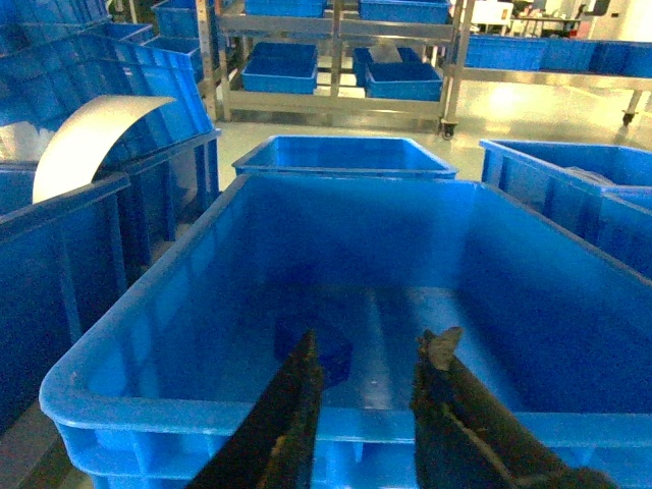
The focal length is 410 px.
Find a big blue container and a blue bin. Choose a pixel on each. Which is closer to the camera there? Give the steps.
Big blue container: at (553, 177), depth ≈ 63.8 cm
Blue bin: at (307, 155), depth ≈ 96.3 cm
Compare the depths: 63.8 < 96.3
Closer to the camera: big blue container
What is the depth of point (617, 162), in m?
0.94
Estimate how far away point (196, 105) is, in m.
0.84
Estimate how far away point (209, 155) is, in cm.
91.7
